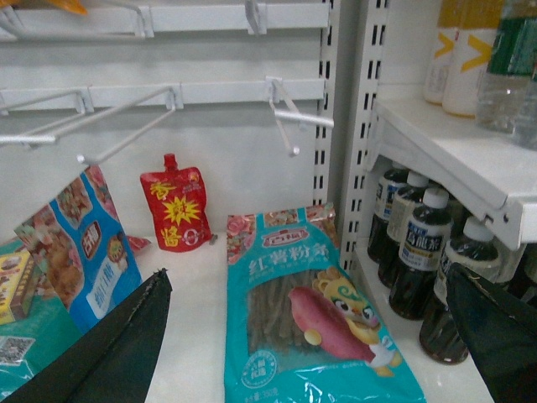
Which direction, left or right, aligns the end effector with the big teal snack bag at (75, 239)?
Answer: left
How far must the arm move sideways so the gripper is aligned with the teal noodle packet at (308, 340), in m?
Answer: 0.029 to the right
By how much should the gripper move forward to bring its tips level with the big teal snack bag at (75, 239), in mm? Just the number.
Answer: 179
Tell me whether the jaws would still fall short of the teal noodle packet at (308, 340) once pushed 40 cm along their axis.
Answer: no
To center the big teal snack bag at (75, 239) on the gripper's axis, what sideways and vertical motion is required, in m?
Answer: 0.192 to the left / 0.111 down
